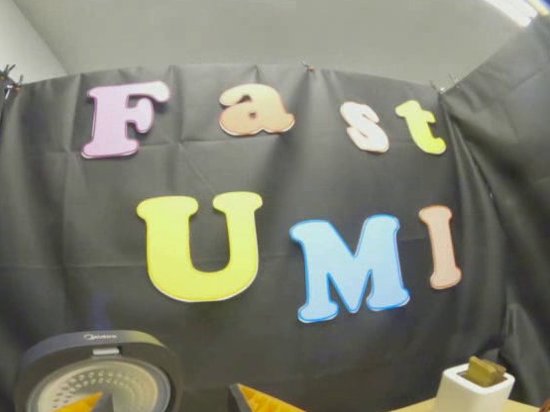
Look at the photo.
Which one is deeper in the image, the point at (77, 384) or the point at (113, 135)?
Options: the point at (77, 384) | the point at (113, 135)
the point at (113, 135)
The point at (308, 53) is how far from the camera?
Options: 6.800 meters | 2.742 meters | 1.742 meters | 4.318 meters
2.742 meters
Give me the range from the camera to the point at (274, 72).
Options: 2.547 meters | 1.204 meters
1.204 meters
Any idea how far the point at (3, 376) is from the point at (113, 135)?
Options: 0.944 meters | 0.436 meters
0.944 meters
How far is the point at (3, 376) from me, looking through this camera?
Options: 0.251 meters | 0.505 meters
0.505 meters
